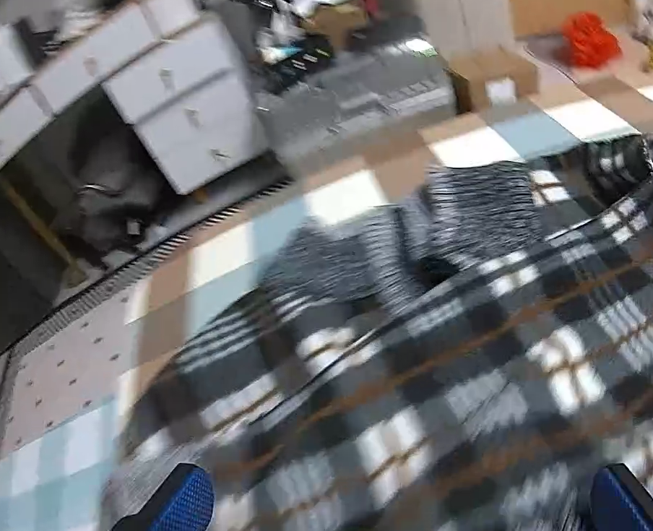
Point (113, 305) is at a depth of 48.5 in.
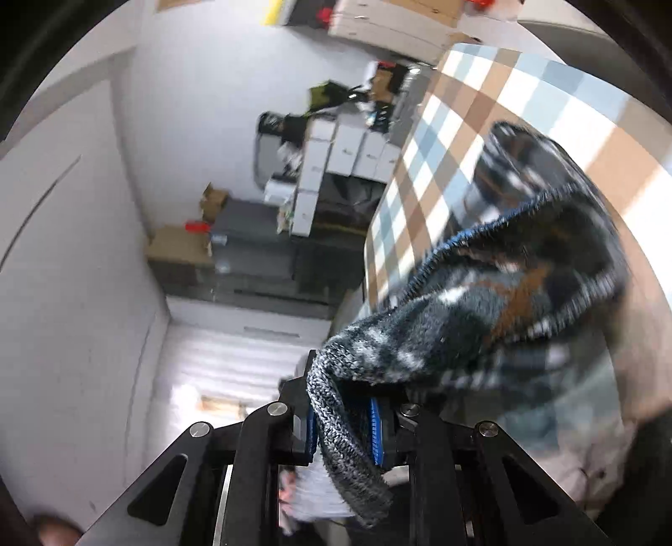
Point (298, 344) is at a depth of 124.7 in.
